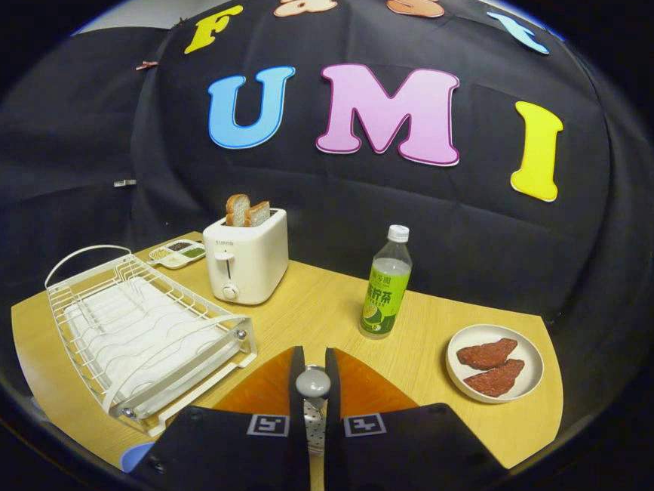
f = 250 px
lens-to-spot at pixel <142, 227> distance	34 inches
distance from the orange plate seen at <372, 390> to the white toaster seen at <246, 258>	14 inches
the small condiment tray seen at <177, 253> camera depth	25 inches
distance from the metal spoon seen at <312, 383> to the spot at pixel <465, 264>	24 inches
